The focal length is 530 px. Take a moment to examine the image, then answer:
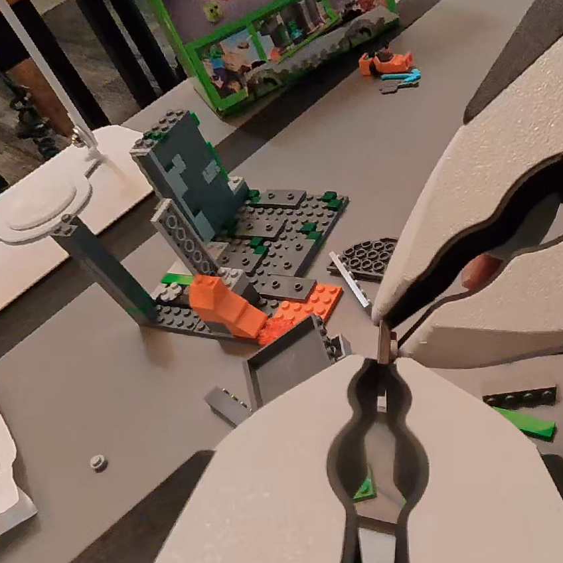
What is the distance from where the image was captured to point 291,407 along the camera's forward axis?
0.105 meters

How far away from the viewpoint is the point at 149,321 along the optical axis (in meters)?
0.355

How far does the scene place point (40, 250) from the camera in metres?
0.478

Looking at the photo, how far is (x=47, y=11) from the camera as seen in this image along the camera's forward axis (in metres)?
4.334

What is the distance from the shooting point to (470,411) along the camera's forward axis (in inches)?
3.87

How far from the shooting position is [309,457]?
0.294ft

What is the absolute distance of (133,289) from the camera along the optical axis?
0.348 meters
